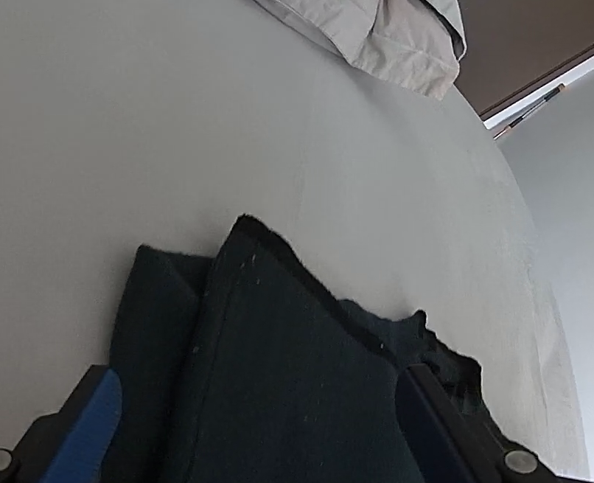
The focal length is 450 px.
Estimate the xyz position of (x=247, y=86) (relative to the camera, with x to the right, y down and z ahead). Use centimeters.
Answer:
(-3.6, -11.8, 32.8)

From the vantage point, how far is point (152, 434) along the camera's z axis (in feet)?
0.465

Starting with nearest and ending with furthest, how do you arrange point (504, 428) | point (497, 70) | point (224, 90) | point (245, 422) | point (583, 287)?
point (245, 422), point (224, 90), point (504, 428), point (583, 287), point (497, 70)

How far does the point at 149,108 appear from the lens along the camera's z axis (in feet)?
0.783

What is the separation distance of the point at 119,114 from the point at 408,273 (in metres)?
0.276

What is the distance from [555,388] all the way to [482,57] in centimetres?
224.5

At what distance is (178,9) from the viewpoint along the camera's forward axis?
0.308m

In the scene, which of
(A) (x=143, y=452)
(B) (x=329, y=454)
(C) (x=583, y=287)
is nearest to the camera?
(A) (x=143, y=452)

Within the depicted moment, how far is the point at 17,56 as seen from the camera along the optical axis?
0.181 metres

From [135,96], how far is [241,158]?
3.10 inches

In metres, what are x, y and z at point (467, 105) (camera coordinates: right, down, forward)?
(0.495, -0.386, 1.193)

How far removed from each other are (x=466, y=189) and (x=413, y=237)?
0.319 m

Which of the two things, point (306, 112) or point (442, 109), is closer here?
point (306, 112)

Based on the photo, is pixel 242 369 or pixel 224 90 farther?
pixel 224 90

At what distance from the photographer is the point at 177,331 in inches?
6.65

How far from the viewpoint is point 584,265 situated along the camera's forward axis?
1636mm

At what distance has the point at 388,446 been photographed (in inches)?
9.34

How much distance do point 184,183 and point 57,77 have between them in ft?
0.294

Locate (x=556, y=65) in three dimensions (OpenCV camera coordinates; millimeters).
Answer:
(1583, -1050, 2252)

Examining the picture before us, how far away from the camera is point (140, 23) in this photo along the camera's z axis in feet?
0.871

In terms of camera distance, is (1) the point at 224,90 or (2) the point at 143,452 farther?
(1) the point at 224,90

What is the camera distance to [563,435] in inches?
23.70

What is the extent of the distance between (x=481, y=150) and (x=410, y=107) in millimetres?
427
